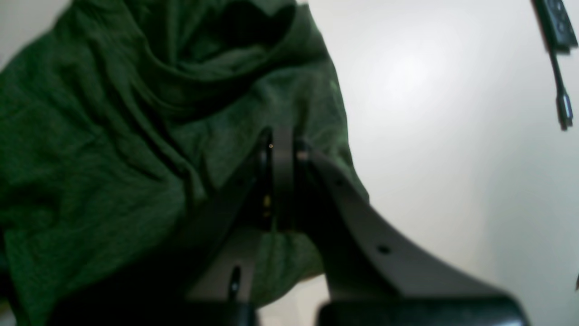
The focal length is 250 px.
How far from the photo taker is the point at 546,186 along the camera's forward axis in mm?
236

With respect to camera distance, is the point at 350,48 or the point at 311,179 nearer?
the point at 311,179

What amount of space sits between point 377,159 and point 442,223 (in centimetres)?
8.4

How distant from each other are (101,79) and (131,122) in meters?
0.039

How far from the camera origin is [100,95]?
0.608 ft

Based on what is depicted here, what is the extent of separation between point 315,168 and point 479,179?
0.720ft

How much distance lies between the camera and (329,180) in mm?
84

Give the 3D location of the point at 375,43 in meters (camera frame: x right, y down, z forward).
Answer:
(0.079, -0.112, 0.231)

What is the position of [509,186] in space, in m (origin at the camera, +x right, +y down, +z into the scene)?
(0.208, 0.022, 0.234)

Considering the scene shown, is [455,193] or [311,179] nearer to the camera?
[311,179]

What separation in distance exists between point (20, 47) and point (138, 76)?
101 mm

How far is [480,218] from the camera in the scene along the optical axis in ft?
0.754

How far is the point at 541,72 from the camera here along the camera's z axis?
247 millimetres

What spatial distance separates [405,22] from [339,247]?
24.8cm

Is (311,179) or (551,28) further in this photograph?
(551,28)

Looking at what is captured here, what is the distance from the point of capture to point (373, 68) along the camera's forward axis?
22.9cm

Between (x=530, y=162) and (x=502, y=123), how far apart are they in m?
0.047

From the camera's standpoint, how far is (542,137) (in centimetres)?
23.9

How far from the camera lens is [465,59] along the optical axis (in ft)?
0.786

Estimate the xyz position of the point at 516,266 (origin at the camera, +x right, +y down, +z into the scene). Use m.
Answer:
(0.214, 0.097, 0.231)

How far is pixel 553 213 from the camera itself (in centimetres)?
23.5
